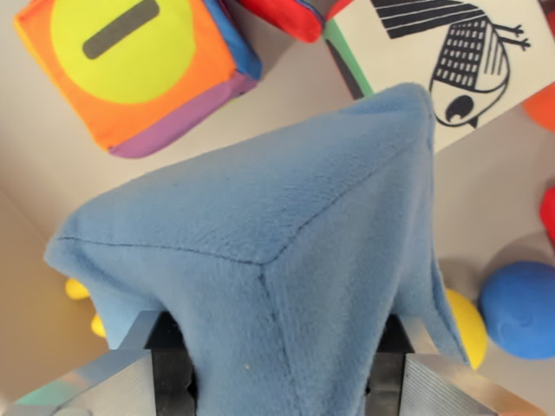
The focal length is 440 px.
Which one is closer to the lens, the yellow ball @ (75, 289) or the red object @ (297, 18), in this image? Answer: The red object
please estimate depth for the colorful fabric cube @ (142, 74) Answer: Approx. 19.9cm
